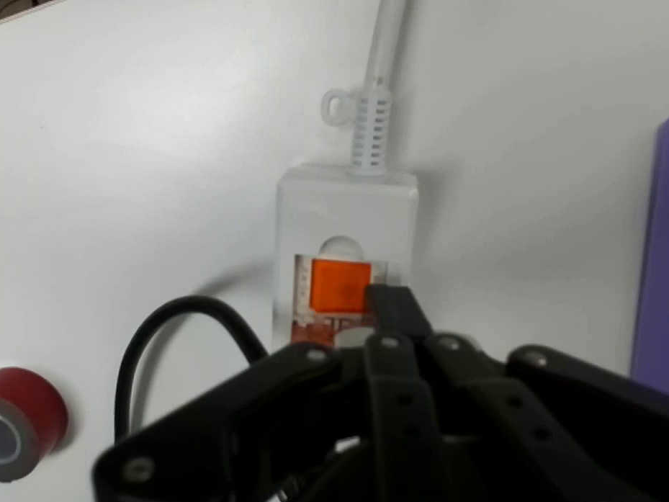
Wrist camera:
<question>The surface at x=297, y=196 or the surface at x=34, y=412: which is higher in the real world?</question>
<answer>The surface at x=297, y=196 is higher.</answer>
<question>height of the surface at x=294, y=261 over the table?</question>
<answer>Its height is 0.043 m.</answer>
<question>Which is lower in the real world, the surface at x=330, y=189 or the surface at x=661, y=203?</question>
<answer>It's the surface at x=661, y=203.</answer>
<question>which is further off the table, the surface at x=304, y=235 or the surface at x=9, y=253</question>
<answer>It's the surface at x=304, y=235.</answer>
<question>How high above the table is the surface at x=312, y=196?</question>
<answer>Its height is 0.041 m.</answer>
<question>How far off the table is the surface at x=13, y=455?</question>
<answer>It's 0.024 m up.</answer>
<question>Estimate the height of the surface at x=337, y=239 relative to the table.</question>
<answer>It's 0.042 m up.</answer>
